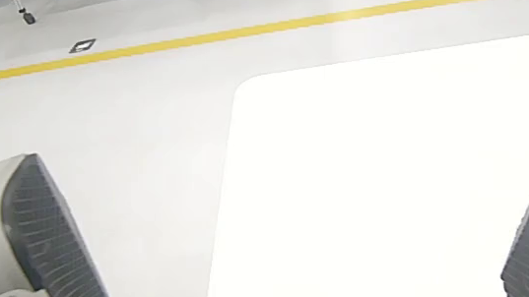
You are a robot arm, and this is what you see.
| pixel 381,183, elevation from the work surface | 0.0 centimetres |
